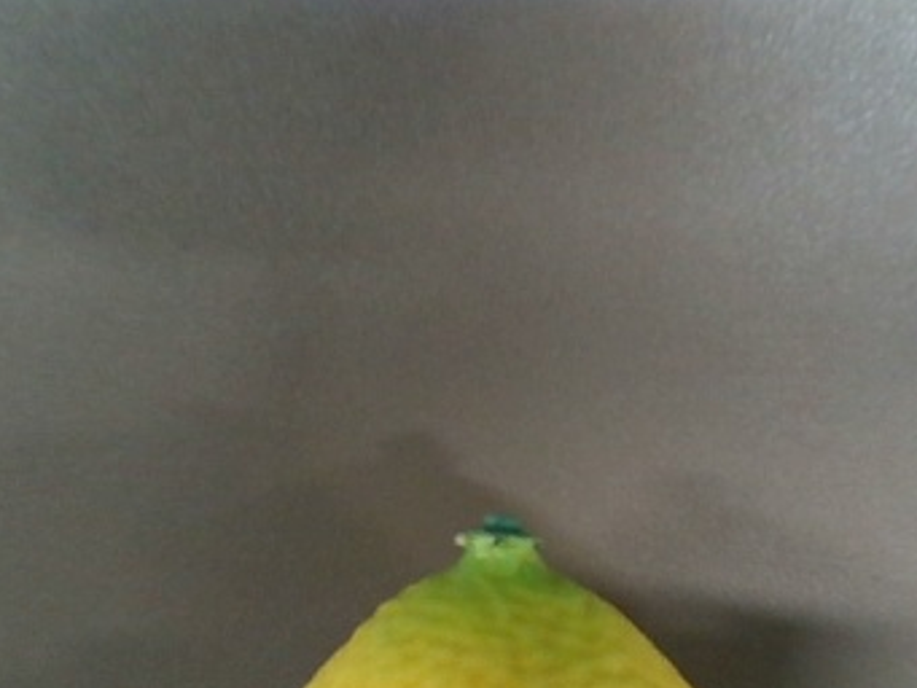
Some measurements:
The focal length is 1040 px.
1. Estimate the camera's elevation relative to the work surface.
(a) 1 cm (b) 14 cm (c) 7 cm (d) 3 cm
b
